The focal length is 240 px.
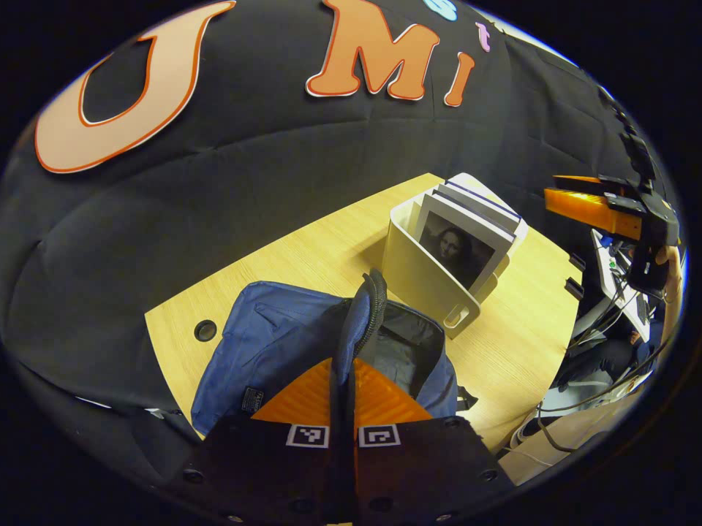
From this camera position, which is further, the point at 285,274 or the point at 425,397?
the point at 285,274

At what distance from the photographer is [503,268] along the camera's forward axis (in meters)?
0.437

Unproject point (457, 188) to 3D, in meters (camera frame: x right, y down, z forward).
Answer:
(0.199, -0.157, 0.383)

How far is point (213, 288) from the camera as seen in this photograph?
0.489 meters

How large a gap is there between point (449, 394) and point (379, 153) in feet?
2.173

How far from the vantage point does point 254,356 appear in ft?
0.966

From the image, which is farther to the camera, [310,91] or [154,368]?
[154,368]

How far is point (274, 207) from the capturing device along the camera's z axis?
19.53 inches

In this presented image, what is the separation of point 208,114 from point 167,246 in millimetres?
293

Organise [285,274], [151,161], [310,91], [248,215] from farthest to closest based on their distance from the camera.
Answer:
[285,274]
[248,215]
[310,91]
[151,161]

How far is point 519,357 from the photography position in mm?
378

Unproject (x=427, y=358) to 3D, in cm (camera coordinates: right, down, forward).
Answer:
(13.5, 18.6, 36.0)

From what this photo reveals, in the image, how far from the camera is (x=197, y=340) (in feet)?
1.302

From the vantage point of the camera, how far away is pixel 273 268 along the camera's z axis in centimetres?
54.0

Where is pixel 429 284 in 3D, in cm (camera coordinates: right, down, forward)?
(14.2, 4.3, 40.3)

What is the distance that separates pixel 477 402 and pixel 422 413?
0.398m

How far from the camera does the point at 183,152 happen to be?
9.89 inches

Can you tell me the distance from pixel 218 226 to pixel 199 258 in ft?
0.338

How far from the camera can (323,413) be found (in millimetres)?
77

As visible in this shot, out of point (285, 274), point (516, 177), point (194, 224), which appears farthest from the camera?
point (516, 177)

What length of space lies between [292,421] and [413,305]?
1.455 feet

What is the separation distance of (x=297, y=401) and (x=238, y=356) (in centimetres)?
26.0

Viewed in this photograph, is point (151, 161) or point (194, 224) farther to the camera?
point (194, 224)
